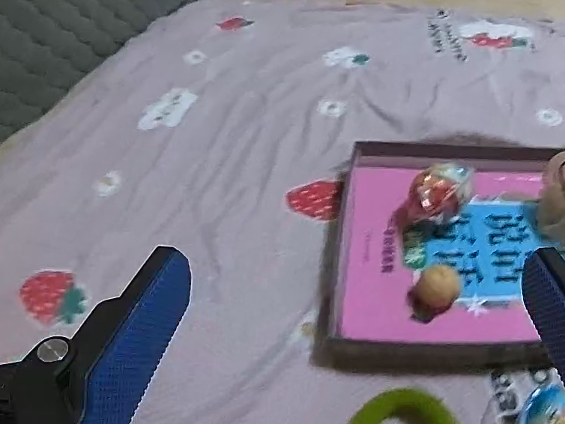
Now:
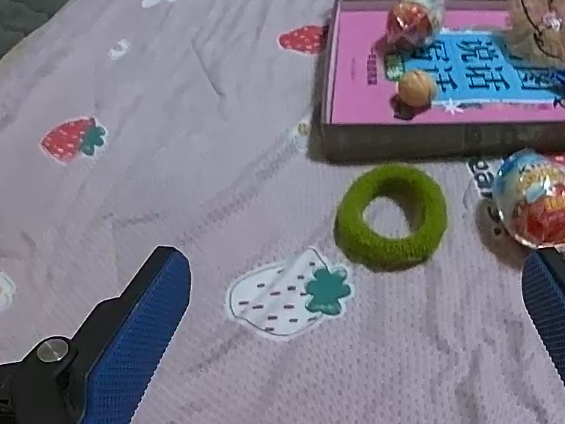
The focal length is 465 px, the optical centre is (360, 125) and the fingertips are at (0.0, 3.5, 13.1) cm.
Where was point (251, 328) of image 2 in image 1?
out of view
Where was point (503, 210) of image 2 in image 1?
out of view
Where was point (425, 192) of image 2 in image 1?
out of view
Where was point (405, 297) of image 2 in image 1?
out of view
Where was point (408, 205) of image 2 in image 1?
out of view
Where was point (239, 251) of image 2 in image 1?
out of view
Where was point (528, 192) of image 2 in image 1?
out of view
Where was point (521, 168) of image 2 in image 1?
[550, 412]
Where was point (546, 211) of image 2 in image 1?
out of view
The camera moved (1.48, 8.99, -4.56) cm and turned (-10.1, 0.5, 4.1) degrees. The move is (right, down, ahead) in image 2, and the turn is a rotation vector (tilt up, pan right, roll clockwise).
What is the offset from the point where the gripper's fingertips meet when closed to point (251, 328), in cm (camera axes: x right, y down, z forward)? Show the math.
In image 1: out of view, so can't triangulate
Estimated depth ≈ 24.4 cm
Right of the camera ≈ -6.3 cm
Down from the camera ≈ 11.7 cm
From the fingertips = (right, down, depth) - fingertips = (-6.3, 11.7, 24.4) - (0.0, 3.5, 13.1) = (-6.3, 8.2, 11.3) cm
Would the fingertips close on that exact spot? no
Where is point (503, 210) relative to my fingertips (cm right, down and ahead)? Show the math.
In image 1: out of view, so can't triangulate
Estimated depth ≈ 28.1 cm
Right of the camera ≈ 9.1 cm
Down from the camera ≈ 5.4 cm
From the fingertips = (right, down, depth) - fingertips = (9.1, 5.4, 28.1) - (0.0, 3.5, 13.1) = (9.1, 1.9, 15.0) cm
Would the fingertips close on that exact spot? no
